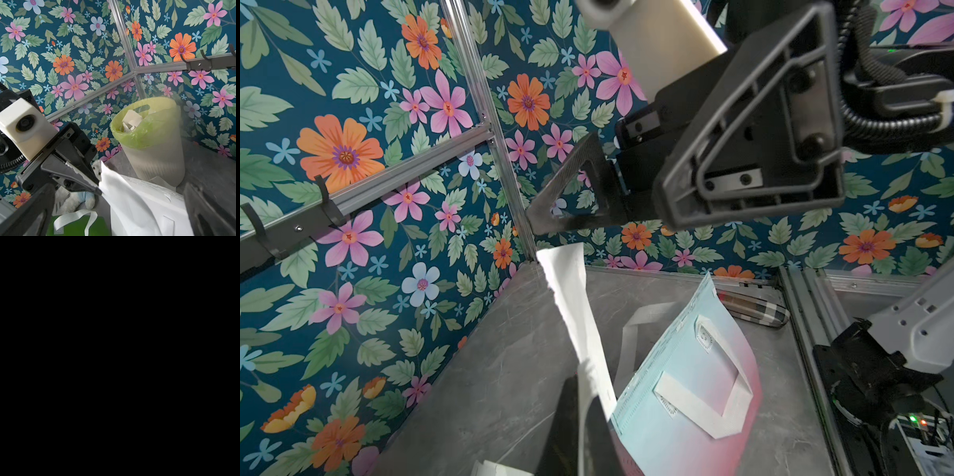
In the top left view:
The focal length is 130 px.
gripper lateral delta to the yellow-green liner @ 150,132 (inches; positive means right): +4.0
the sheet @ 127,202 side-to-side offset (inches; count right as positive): +0.4
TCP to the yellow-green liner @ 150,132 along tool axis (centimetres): 27.4
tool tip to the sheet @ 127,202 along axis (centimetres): 1.5
